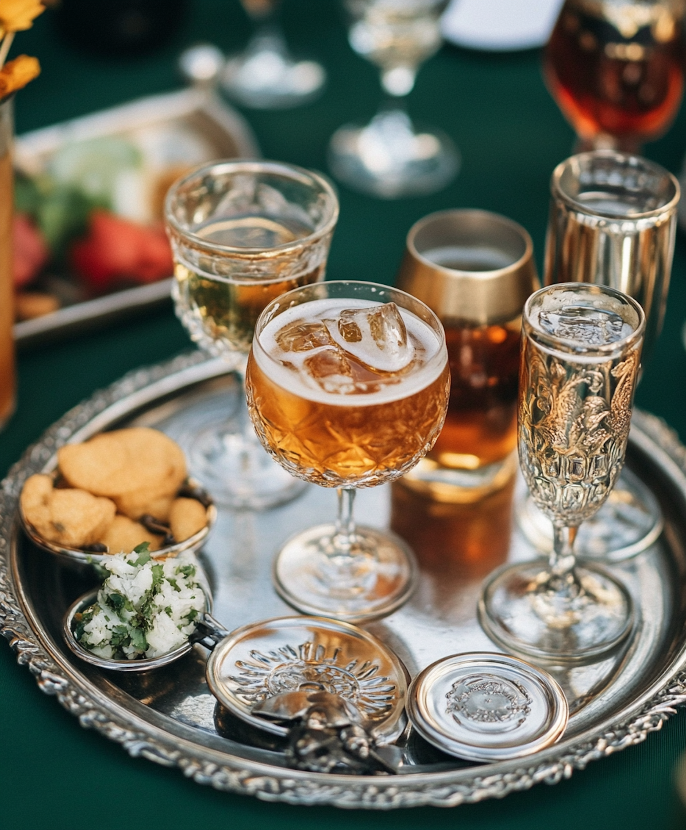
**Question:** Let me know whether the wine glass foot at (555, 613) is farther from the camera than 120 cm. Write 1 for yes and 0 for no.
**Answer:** 0

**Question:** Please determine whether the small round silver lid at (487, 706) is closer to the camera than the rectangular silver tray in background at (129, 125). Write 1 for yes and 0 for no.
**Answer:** 1

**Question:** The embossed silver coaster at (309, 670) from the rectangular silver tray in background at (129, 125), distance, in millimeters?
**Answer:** It's about 422 mm.

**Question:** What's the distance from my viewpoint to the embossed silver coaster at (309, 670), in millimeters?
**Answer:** It's about 652 mm away.

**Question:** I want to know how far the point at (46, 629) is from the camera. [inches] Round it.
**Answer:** 26 in from the camera.

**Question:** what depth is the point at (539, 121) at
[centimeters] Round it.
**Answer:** Estimated at 103 cm.

